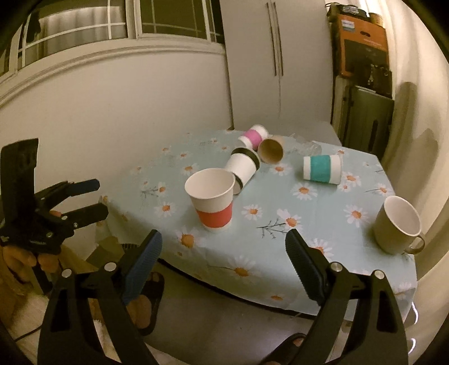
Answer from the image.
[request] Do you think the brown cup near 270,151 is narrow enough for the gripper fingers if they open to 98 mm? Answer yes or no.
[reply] yes
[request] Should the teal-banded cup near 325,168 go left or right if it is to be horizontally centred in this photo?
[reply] left
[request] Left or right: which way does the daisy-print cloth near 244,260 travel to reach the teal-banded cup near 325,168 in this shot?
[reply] right
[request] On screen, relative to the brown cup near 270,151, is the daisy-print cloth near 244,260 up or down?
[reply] down
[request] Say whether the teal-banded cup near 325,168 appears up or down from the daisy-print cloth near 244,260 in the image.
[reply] up
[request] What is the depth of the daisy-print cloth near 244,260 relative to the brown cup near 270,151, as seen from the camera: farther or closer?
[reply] closer
